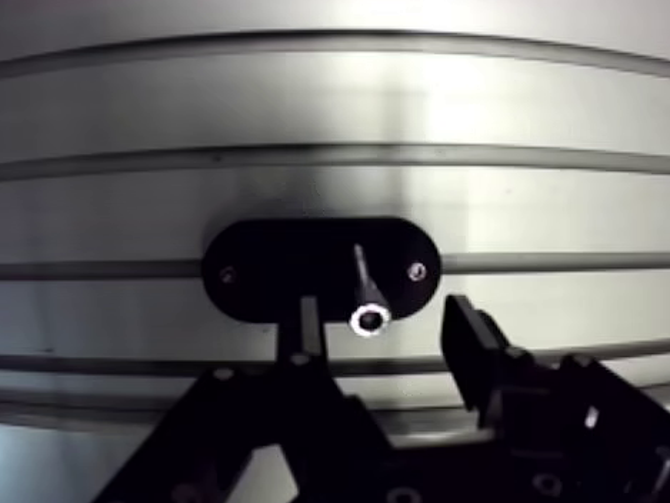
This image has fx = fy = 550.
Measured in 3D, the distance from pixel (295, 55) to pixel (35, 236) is 15 cm.
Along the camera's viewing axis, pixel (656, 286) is 26 cm out.
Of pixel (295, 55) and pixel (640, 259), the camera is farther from pixel (640, 259).
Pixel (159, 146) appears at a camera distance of 23 cm.
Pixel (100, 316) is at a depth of 24 cm.
